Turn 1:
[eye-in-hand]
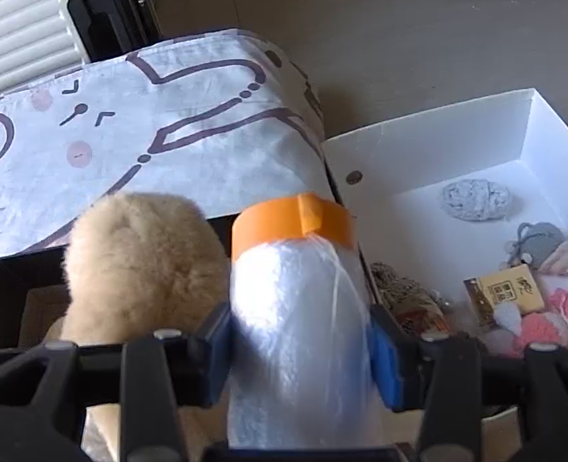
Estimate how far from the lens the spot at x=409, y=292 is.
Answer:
473 mm.
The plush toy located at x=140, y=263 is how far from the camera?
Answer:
218 mm.
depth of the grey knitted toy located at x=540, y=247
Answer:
475 mm.
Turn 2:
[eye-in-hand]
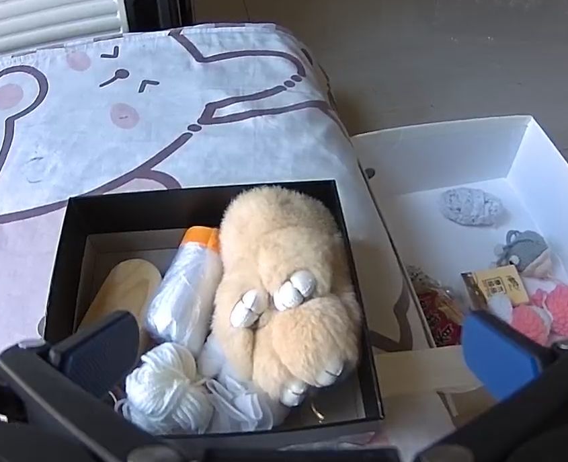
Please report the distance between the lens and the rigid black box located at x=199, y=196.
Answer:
359 mm.
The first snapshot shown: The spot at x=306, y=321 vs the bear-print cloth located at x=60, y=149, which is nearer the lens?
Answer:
The spot at x=306, y=321.
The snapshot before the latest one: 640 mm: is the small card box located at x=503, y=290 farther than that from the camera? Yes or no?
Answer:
No.
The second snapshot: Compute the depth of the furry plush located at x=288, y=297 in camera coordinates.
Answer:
287 mm.
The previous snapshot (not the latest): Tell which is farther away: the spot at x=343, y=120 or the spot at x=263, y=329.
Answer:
The spot at x=343, y=120.
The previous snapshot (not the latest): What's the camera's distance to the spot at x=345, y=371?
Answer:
111 mm.
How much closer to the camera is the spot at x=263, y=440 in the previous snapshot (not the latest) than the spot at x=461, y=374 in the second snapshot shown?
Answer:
237 mm.
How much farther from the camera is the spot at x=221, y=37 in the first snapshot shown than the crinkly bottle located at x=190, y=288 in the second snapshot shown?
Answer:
228 mm.
